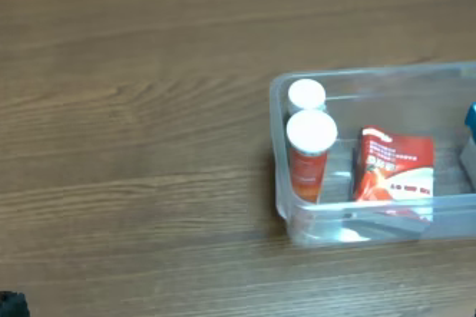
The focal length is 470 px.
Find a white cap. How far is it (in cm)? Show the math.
Pixel: (311, 132)
Edges: (287, 132), (336, 132)
Span in the image = 336 − 287 = 49 px
Physical span ≈ 3.3 cm
Depth = focal length × physical span / span in the image = 470 × 3.3 / 49 = 31.7 cm
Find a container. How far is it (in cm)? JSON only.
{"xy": [410, 98], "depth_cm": 43.5}
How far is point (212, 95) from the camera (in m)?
0.518
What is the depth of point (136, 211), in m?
0.442
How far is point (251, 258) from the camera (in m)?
0.418
